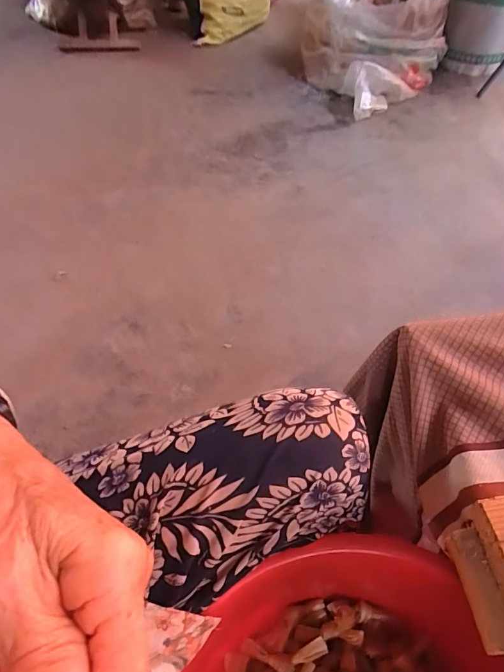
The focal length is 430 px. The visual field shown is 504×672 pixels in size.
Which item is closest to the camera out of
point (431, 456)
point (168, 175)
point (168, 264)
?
point (431, 456)

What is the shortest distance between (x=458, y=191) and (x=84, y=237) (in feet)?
3.13

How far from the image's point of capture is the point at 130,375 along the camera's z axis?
2.689 ft

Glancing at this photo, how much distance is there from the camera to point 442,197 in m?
1.10

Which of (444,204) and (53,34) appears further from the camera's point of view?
(53,34)

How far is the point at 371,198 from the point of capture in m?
1.12

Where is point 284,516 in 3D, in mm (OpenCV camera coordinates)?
(20, 116, 254)

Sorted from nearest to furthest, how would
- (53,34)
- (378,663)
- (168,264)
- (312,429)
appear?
(312,429), (378,663), (168,264), (53,34)

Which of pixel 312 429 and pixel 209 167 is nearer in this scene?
pixel 312 429

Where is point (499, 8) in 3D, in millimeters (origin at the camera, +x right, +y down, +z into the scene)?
(772, -983, 1436)

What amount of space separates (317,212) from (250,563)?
98.7 cm

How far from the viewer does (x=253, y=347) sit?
86.1cm

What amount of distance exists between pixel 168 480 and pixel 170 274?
0.80 metres

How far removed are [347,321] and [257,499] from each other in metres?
0.69

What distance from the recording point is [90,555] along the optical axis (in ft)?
0.45

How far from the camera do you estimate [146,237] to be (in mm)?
1082

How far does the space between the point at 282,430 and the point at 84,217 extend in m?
1.13

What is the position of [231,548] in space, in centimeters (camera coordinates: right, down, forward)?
(-1.3, 13.8, 25.7)

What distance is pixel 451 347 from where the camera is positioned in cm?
31.5

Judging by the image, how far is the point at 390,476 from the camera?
38.3 centimetres

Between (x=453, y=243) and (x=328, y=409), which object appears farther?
(x=453, y=243)

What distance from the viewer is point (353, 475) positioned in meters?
0.26

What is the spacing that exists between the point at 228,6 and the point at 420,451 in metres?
2.07
